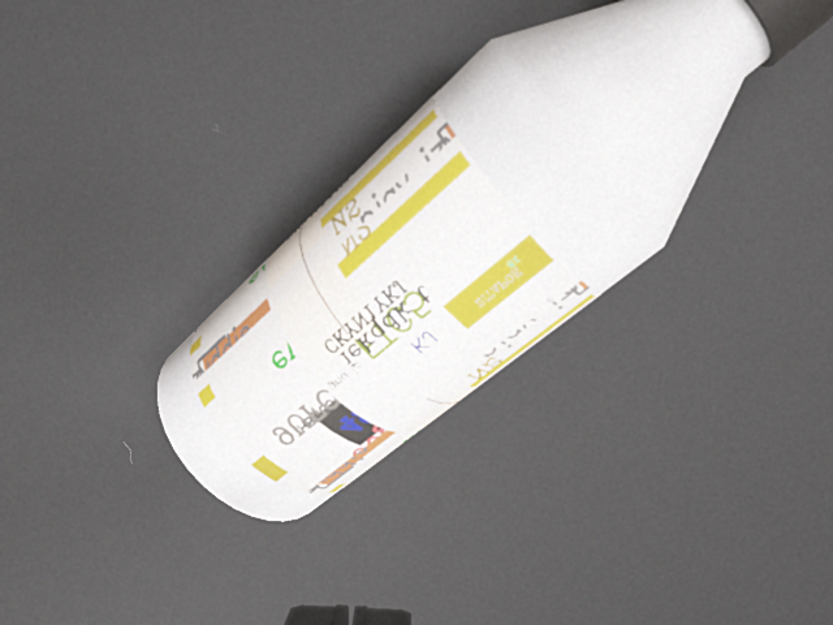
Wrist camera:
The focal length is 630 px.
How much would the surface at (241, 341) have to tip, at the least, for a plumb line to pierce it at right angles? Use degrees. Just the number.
42
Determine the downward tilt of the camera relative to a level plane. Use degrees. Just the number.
67
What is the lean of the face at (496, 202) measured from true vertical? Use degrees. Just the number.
78
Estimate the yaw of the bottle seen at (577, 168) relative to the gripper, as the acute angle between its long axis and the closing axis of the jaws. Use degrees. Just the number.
45
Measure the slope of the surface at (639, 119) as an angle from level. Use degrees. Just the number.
28
